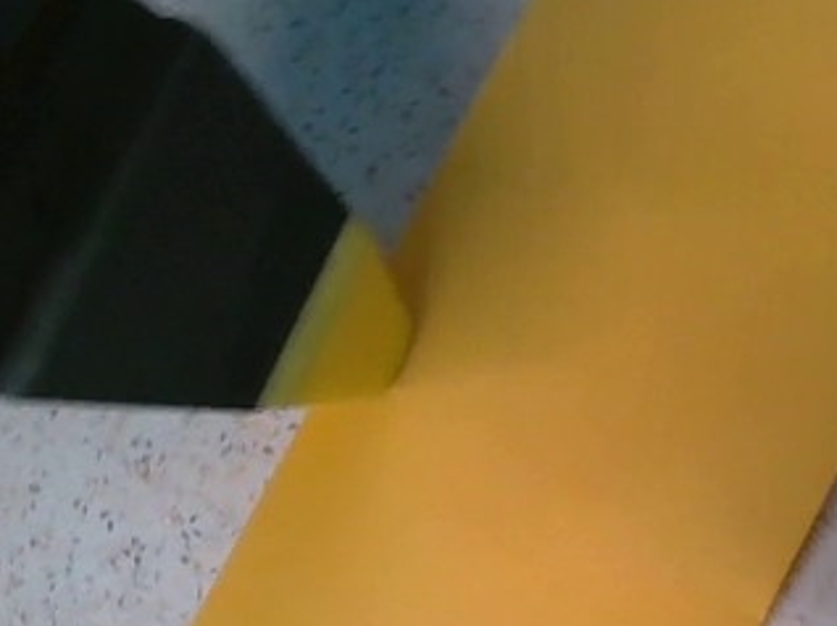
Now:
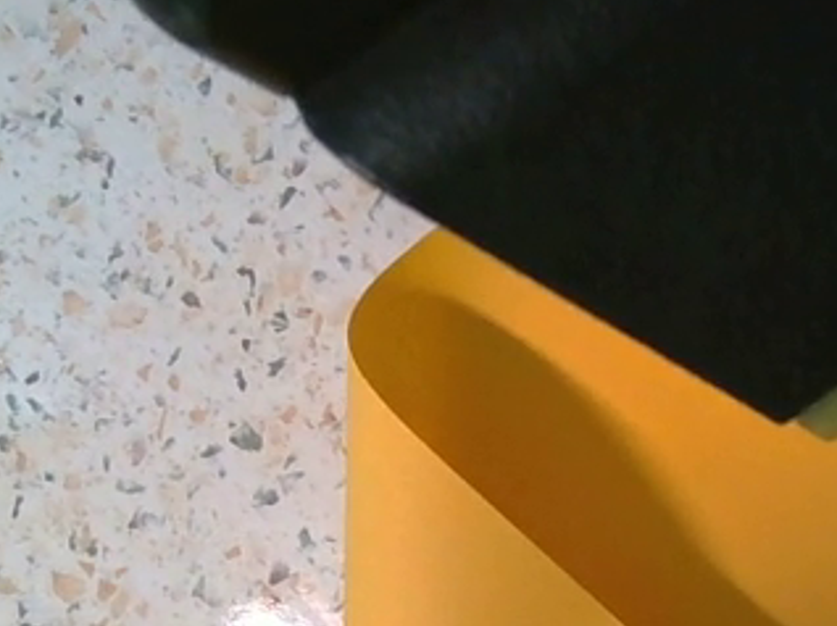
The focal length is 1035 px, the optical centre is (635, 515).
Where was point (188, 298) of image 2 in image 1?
[266, 450]
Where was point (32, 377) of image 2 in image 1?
[193, 518]
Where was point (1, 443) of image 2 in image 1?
[184, 559]
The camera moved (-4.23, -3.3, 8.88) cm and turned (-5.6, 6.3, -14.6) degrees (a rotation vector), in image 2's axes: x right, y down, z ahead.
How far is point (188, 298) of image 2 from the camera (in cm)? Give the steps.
In image 1: (266, 450)
Lens distortion: small
With the camera's turn undone = (266, 450) rotated by (5.6, -6.3, 14.6) degrees = (170, 231)
Disparity in y = 231 - 298 = -67 px
Pixels from centre = 231 - 515 = -284 px
Depth = (focal length * move down - pixels from centre * move ahead) / disparity = (1035 * (-3.3) - (-284) * 8.88) / (-67) = (-3415.5 - (-2521.92)) / (-67) = -893.58 / (-67) = 13.3 cm
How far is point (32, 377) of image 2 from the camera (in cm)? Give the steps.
In image 1: (193, 518)
Lens distortion: small
With the camera's turn undone = (193, 518) rotated by (5.6, -6.3, 14.6) degrees = (75, 281)
Disparity in y = 281 - 377 = -96 px
Pixels from centre = 281 - 515 = -234 px
Depth = (focal length * move down - pixels from centre * move ahead) / disparity = (1035 * (-3.3) - (-234) * 8.88) / (-96) = (-3415.5 - (-2077.92)) / (-96) = -1337.58 / (-96) = 13.9 cm
